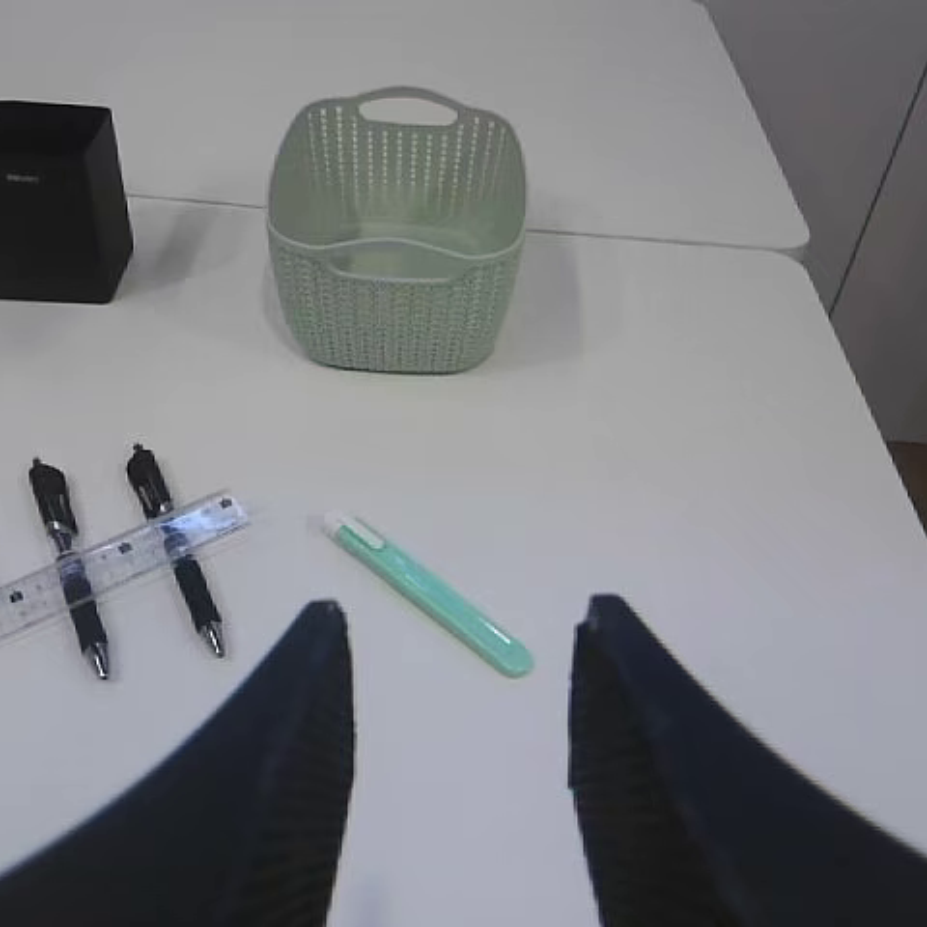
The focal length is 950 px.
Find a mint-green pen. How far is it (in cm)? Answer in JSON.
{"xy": [354, 535], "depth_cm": 46.8}
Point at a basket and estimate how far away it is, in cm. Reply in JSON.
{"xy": [396, 221], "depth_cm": 71.7}
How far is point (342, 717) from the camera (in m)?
0.105
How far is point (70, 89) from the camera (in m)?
0.857
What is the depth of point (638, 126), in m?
0.879
